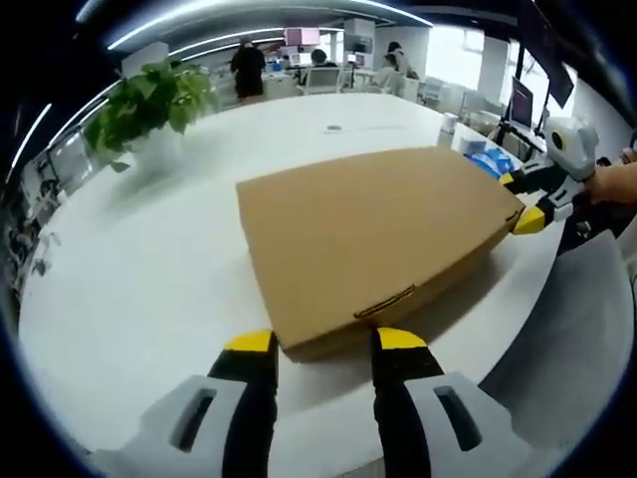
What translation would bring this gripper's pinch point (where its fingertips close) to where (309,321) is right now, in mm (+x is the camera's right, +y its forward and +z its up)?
(-6, -27, 9)

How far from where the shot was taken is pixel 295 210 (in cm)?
15.0

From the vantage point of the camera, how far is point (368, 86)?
99.52 inches

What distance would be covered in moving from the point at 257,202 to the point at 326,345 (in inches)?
4.54

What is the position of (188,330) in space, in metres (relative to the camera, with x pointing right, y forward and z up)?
(-0.146, 0.172, -0.098)

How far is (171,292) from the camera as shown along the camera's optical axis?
0.200 metres

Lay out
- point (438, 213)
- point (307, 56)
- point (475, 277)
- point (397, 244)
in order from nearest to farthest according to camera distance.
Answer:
point (397, 244), point (438, 213), point (475, 277), point (307, 56)

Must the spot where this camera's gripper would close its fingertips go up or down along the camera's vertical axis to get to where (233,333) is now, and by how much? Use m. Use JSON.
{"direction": "down", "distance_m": 0.043}

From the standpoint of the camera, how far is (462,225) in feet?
0.466

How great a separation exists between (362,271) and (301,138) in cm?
45.5

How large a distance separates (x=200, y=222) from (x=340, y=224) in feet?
0.803

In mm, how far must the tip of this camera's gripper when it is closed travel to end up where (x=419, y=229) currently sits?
89

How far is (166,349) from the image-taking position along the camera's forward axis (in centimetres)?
15.2

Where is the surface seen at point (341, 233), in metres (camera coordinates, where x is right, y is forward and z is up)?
(0.010, 0.135, 0.002)

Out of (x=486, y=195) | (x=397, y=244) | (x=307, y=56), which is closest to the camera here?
(x=397, y=244)

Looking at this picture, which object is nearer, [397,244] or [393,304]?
[393,304]

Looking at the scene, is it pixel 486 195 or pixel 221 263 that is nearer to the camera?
pixel 486 195

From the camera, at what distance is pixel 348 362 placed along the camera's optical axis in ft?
0.529

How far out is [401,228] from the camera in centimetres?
13.8

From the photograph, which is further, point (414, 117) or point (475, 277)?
point (414, 117)

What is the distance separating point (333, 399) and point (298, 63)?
12.250ft

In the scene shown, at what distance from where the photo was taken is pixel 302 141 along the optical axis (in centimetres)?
46.5

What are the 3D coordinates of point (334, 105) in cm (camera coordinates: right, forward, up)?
(3.5, 74.9, 54.7)

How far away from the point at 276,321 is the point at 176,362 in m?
0.162

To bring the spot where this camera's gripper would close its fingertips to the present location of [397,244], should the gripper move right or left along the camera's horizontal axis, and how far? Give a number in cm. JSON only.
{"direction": "right", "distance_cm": 4.8}

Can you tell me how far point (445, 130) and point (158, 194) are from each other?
62.5 centimetres

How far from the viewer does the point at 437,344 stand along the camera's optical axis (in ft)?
0.547
